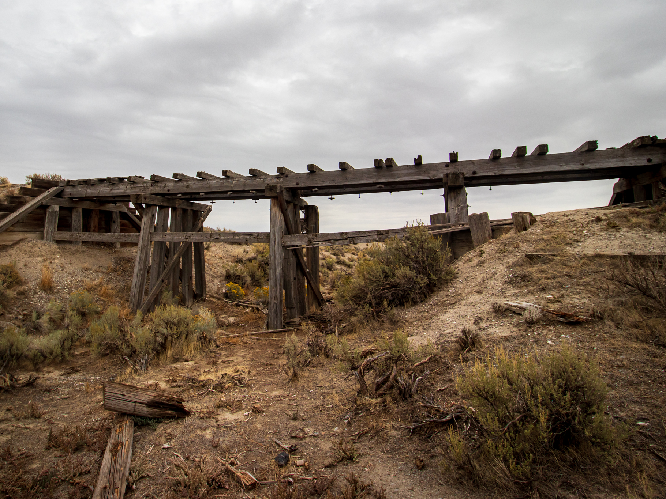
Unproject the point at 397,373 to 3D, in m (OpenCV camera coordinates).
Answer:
(0.68, 1.32, 3.86)

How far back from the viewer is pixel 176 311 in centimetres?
698

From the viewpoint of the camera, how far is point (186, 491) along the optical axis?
2.91 meters

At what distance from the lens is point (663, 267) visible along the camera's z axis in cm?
395

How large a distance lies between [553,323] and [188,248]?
979 cm

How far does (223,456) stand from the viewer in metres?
3.32

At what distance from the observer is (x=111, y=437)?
360 cm

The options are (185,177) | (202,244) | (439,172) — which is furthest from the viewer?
(202,244)

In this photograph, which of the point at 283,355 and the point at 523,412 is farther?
the point at 283,355

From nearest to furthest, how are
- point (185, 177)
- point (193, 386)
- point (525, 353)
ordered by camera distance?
point (525, 353) < point (193, 386) < point (185, 177)

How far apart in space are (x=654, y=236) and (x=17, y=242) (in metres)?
14.1

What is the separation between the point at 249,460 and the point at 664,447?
10.1 ft

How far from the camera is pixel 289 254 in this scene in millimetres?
8812

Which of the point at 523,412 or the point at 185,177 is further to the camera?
the point at 185,177

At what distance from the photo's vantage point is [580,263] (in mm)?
5252

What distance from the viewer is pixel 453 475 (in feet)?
8.40

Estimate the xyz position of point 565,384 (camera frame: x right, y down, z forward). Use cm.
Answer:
(170, 99, 262)

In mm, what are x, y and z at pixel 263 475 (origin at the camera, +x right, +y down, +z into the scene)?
(-560, 1831, 2981)

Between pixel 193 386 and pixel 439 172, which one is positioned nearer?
pixel 193 386

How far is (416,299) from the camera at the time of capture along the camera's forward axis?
664 cm

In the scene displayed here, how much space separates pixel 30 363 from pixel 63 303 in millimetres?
3585

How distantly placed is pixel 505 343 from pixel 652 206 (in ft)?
15.1

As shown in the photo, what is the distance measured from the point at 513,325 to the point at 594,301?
1019mm
